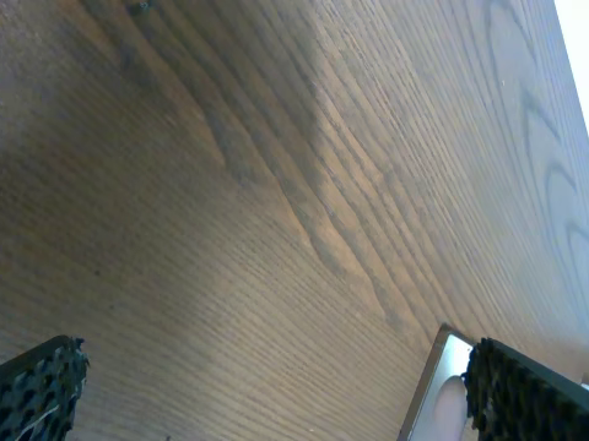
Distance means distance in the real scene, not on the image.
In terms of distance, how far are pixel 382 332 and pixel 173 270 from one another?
161 mm

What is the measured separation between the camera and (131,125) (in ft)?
0.514

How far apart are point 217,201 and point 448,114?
196mm

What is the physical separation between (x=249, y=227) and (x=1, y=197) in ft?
0.337

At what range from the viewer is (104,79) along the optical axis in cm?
14.8

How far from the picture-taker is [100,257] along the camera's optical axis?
155 mm

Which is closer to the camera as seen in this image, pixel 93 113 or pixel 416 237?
pixel 93 113

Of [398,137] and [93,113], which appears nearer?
[93,113]

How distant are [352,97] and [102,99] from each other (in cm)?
13.7

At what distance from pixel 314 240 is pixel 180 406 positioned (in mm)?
108

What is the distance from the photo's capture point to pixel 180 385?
184mm

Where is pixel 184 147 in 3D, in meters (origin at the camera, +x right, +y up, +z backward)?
(-0.048, 0.032, -0.171)

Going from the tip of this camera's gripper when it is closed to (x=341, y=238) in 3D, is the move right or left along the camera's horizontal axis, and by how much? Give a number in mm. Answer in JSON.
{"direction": "right", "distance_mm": 32}

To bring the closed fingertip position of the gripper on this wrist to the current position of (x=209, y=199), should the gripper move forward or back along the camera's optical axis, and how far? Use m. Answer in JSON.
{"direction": "forward", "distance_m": 0.087}

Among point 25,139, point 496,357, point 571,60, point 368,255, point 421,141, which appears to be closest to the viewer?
point 496,357

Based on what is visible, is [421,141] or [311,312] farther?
[421,141]

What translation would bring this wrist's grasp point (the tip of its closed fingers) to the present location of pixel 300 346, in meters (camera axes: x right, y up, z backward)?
(0.007, -0.038, -0.133)

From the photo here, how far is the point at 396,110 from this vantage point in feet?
0.846

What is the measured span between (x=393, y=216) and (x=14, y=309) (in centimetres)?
21.4

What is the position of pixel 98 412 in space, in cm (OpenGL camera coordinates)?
(-8.1, -8.0, -16.1)

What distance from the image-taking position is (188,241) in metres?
0.178

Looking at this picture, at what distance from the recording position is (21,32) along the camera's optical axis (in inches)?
5.11

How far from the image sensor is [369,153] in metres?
0.246

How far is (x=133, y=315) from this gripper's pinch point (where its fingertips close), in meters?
0.096

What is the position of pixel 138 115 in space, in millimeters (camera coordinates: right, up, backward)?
(-63, 42, -157)

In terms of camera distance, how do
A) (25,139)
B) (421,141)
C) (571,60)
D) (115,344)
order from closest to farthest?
(25,139), (115,344), (421,141), (571,60)

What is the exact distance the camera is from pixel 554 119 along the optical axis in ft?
1.368
